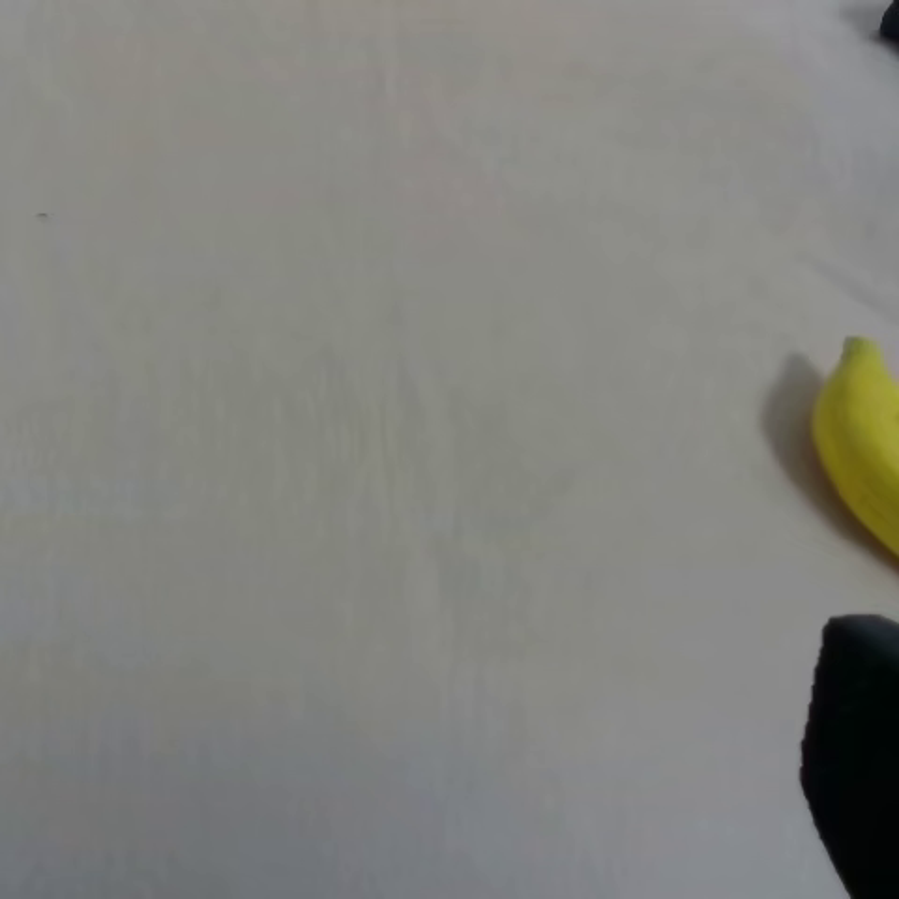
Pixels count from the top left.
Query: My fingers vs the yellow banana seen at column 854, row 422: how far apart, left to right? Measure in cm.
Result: 18.2 centimetres right
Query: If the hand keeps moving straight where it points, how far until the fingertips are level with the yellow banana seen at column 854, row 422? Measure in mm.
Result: 254 millimetres
